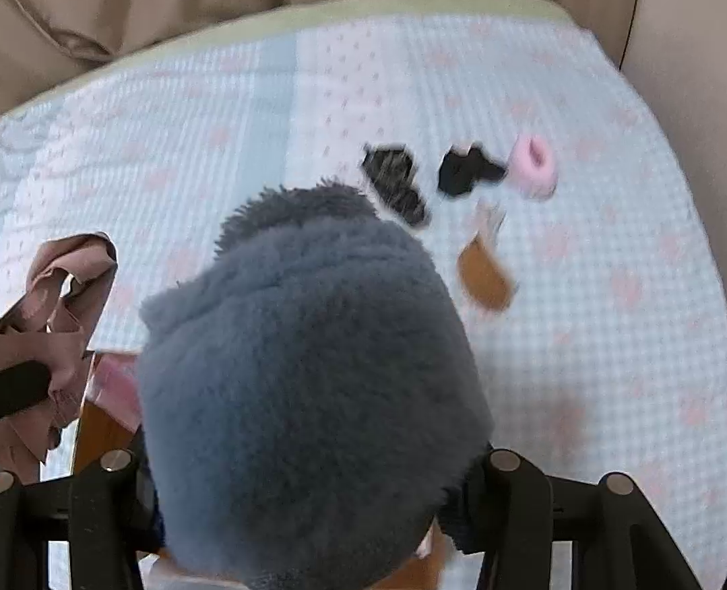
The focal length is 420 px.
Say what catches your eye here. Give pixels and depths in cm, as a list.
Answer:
- box (90, 421): 31.5 cm
- fluffy grey-blue cloth (306, 368): 7.0 cm

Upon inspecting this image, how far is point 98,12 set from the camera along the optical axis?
623mm

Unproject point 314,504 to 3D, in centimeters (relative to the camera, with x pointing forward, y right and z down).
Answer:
(6.6, -0.8, 3.7)

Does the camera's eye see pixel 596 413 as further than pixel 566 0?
No

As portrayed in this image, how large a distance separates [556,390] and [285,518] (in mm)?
361

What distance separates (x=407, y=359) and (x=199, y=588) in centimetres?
40.5

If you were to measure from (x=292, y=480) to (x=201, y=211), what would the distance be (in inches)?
20.01

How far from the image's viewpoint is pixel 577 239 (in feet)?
1.373

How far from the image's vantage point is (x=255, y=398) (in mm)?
69

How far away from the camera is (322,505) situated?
0.066 meters

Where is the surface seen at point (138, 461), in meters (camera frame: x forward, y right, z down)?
(0.074, -0.047, 0.037)

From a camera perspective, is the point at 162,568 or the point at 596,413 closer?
the point at 162,568

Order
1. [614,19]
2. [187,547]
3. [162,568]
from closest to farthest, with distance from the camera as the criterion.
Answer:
[187,547]
[162,568]
[614,19]

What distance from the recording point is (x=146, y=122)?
611mm

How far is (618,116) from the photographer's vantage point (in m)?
0.476

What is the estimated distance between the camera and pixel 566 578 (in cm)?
28.0

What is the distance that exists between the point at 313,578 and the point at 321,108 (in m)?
0.588

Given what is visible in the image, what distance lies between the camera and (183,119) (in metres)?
0.596
